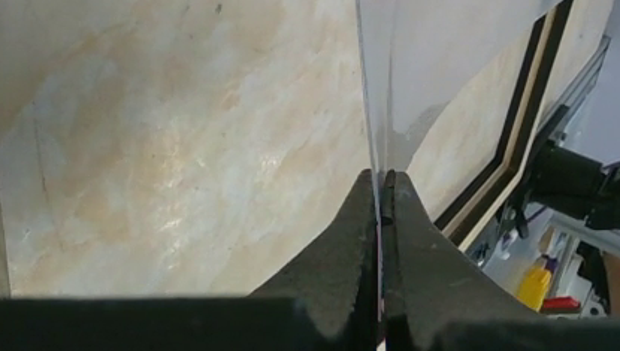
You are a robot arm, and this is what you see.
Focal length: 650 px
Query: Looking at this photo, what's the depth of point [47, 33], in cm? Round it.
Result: Looks like 12 cm.
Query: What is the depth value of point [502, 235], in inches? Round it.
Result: Close to 24 in.
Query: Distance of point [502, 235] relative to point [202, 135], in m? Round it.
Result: 0.49 m
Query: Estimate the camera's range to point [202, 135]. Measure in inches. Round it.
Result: Depth: 7 in.
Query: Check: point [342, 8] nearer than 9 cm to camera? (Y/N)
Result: N
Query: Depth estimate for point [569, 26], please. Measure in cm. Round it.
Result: I'd estimate 55 cm.
